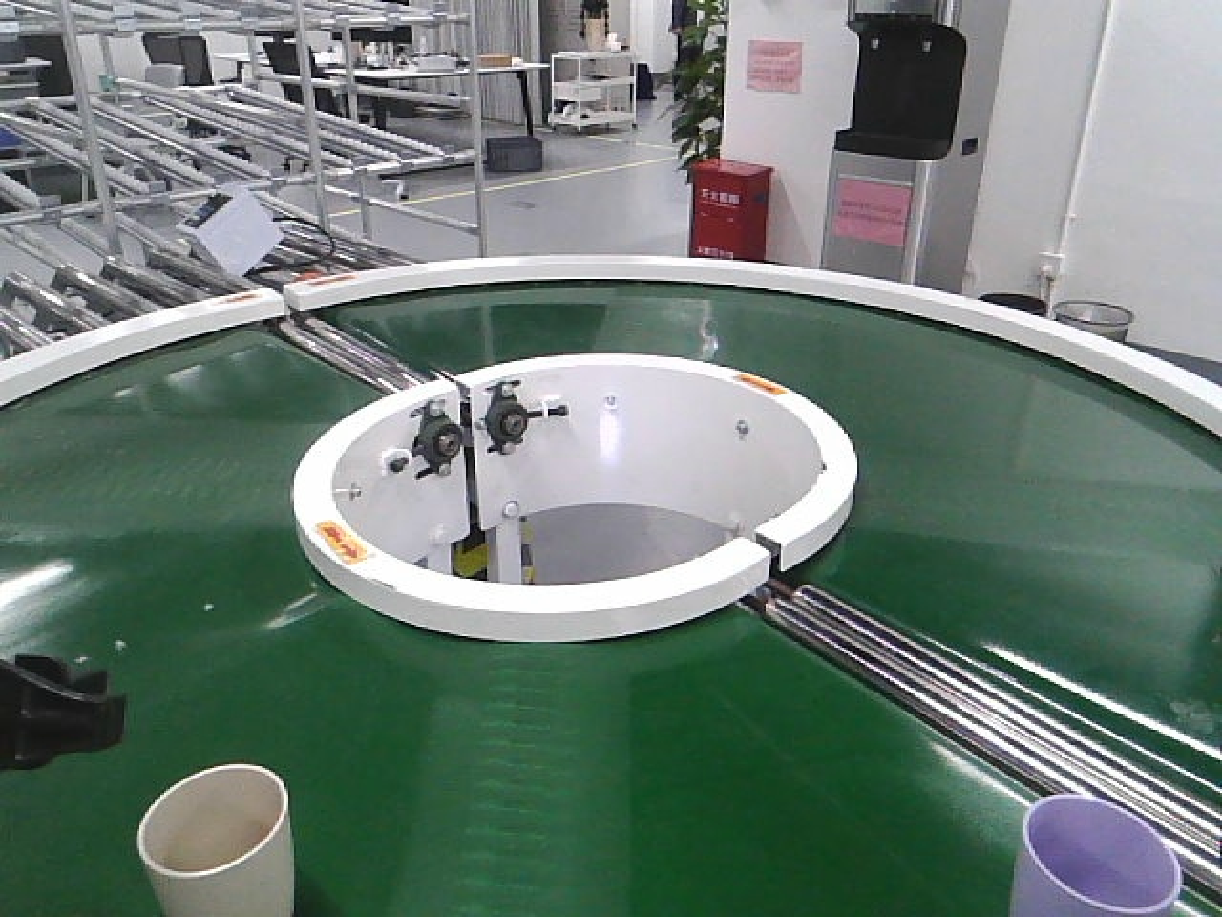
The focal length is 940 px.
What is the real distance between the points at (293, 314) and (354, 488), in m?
0.674
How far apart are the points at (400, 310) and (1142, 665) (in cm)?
135.3
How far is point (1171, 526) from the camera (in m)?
1.005
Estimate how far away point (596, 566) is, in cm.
233.3
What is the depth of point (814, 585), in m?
0.928
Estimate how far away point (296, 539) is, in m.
0.972
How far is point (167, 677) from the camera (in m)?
0.806
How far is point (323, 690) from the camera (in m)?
0.783
